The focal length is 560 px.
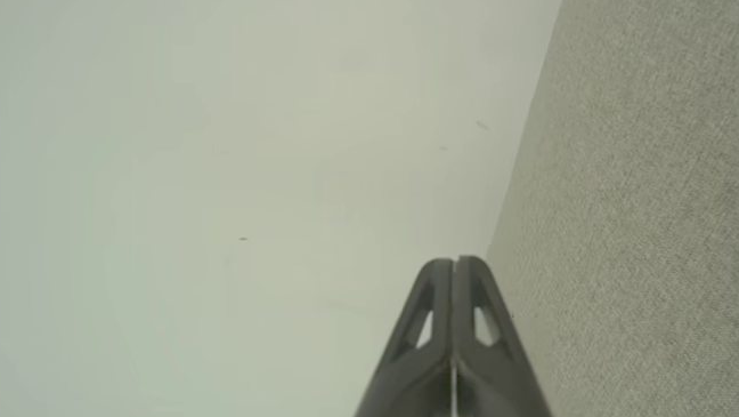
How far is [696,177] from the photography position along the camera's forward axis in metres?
0.20

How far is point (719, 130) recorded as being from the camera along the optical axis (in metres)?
0.19

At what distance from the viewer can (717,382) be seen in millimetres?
165

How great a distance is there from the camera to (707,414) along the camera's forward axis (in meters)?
0.17

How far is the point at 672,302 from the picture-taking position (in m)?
0.20

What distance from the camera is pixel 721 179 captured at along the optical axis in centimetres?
18.4

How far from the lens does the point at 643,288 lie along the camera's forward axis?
22.0 cm

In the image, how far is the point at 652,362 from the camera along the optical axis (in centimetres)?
20.4
